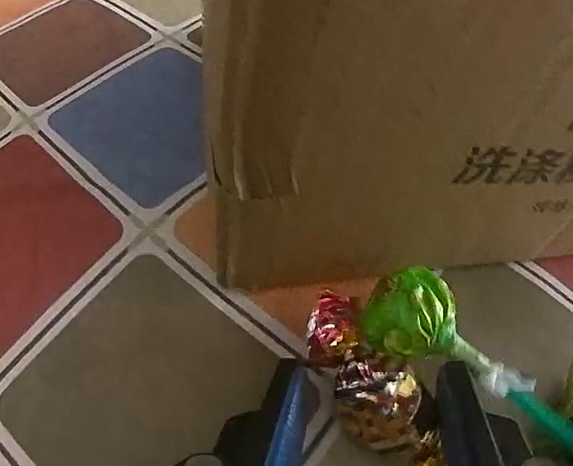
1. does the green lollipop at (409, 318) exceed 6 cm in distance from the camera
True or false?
True.
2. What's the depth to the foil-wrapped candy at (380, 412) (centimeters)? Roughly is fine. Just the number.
11
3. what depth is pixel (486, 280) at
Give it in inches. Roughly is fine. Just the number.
6
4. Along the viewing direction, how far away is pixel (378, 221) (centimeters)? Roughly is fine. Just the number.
12
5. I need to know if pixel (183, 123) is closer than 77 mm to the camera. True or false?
False.
